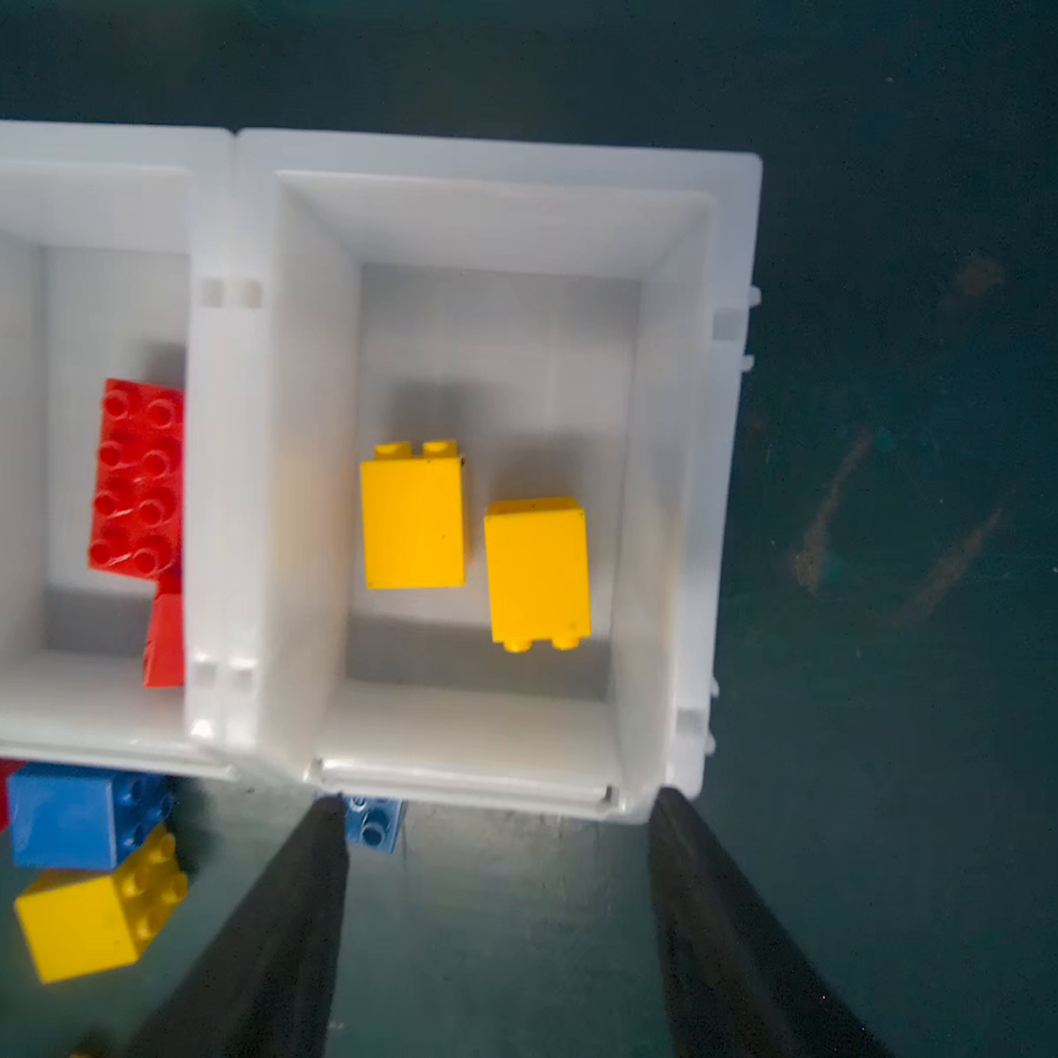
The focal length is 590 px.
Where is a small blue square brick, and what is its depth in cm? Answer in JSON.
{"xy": [84, 813], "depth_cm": 20.8}
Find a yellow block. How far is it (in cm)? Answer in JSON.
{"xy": [413, 490], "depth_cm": 18.7}
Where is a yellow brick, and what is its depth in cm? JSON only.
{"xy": [89, 916], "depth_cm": 21.4}
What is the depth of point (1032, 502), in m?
0.210
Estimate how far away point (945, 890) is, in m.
0.225
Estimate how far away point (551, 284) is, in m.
0.209
